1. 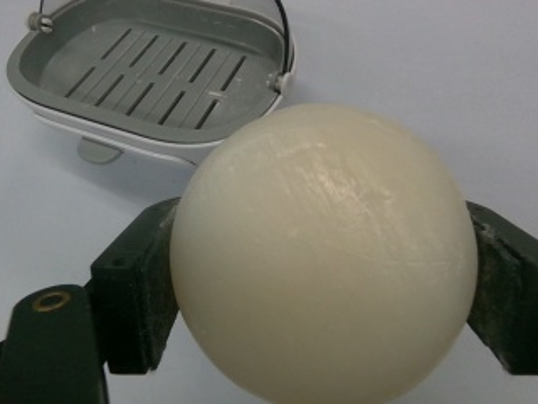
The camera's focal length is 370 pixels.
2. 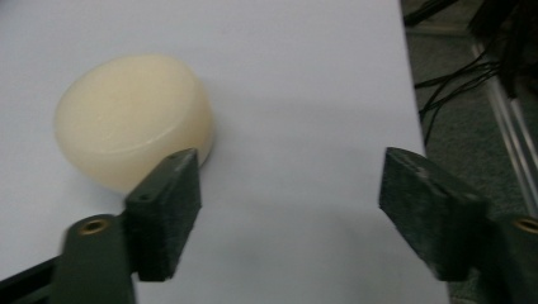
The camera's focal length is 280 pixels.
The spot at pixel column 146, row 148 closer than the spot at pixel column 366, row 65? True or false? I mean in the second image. true
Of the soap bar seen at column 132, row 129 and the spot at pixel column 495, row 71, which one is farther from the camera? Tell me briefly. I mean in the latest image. The spot at pixel column 495, row 71 is further away.
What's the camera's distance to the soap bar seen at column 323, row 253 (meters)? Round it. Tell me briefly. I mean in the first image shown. It's about 0.07 m away.
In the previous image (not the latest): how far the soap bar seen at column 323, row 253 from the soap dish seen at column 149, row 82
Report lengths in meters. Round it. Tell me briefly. It's about 0.14 m.
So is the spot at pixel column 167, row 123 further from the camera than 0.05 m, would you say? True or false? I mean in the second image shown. true
